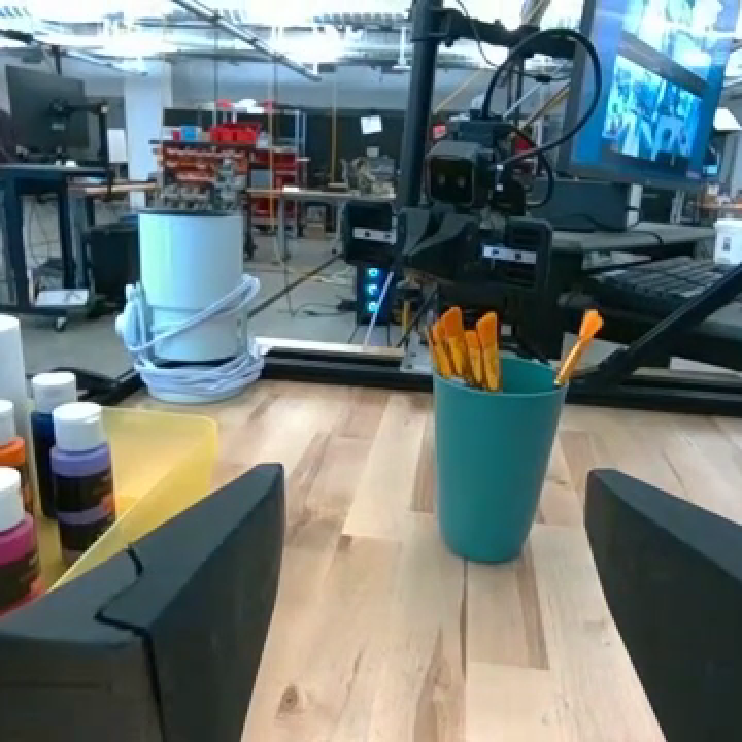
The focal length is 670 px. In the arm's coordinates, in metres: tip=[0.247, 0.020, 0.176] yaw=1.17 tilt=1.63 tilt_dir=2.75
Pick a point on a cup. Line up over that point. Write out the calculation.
Cup: at (495, 464)
Going straight down, the gripper lands: below the image
Offset right in the image: about 0.068 m
Offset up in the image: about 0.283 m
Image right, in the arm's axes = (cos(yaw), sin(yaw)) = (cos(1.17), sin(1.17)) = (0.390, 0.921)
Image up, in the arm's axes = (-sin(yaw), cos(yaw)) = (-0.921, 0.390)
Move = offset right * image right + offset up * image up = 0.068 * (0.390, 0.921) + 0.283 * (-0.921, 0.390) = (-0.234, 0.173) m
Target = tip + move = (0.247, 0.020) + (-0.234, 0.173) = (0.013, 0.193) m
Length of the move = sqrt((-0.234)^2 + 0.173^2) = 0.291 m
Lined up to begin with (within 0.02 m)? 0.291 >= 0.02, so no
